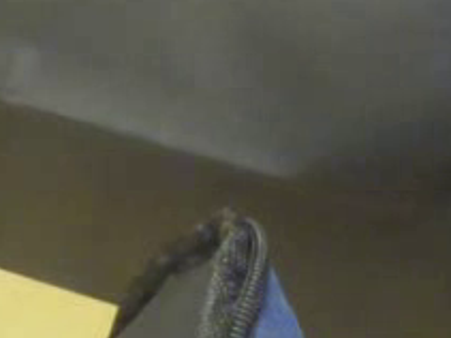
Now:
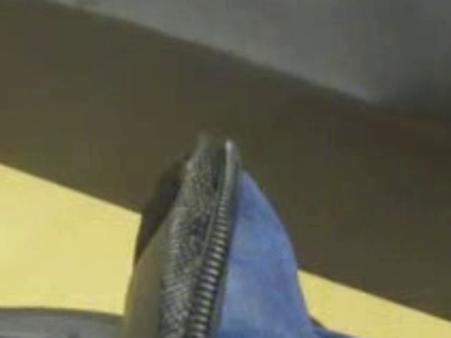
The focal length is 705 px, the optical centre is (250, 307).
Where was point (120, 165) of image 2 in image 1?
[56, 249]
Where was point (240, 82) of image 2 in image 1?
[159, 161]
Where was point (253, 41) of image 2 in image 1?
[167, 120]
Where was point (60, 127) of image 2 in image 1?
out of view
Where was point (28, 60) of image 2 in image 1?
out of view
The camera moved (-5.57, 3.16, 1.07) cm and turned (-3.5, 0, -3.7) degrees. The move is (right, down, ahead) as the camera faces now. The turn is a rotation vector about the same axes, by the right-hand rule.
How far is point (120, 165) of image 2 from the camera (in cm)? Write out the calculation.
Match in image 1: (56, 249)
Lens distortion: too large to triangulate
Estimated depth ≈ 62.1 cm
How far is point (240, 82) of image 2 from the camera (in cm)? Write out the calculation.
Match in image 1: (159, 161)
Lens distortion: too large to triangulate
Estimated depth ≈ 54.3 cm
